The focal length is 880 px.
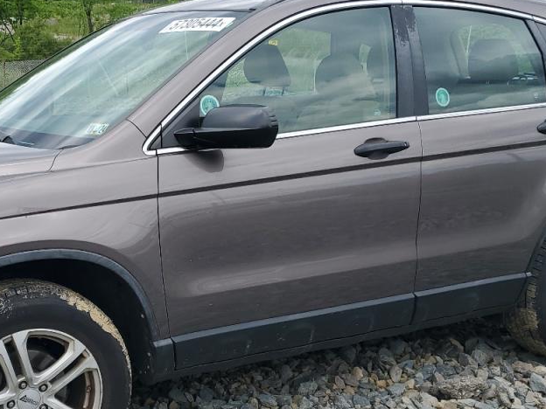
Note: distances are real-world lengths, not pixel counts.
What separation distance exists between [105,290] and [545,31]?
2623 millimetres

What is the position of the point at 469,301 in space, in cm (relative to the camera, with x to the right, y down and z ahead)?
(90, 45, 422)

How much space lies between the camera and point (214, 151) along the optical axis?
3420mm

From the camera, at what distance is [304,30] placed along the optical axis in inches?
151

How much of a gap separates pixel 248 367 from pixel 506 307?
129 cm

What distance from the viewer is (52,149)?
10.7 ft

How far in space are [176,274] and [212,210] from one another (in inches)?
11.2

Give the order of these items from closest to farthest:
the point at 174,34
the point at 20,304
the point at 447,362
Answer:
1. the point at 20,304
2. the point at 174,34
3. the point at 447,362

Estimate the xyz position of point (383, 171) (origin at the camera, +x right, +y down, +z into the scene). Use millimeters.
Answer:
(463, -136, 3845)

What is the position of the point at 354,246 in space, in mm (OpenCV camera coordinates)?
(340, 181, 3785)

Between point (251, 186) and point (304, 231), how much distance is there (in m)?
0.31

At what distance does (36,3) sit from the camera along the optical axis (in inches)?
1831

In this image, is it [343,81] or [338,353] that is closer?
[343,81]

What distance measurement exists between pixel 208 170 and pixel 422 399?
1611 mm

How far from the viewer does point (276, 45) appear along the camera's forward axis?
3736 mm

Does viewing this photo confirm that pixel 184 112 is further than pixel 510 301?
No

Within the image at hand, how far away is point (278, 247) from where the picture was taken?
3.57 m

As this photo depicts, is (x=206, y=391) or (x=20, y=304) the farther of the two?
(x=206, y=391)

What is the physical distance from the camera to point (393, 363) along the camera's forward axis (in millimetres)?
4574

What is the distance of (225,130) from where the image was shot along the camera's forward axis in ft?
10.7

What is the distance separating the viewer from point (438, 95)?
4110 mm

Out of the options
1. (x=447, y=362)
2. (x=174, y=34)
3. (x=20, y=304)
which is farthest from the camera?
(x=447, y=362)

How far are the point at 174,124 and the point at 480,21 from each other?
1.79 metres
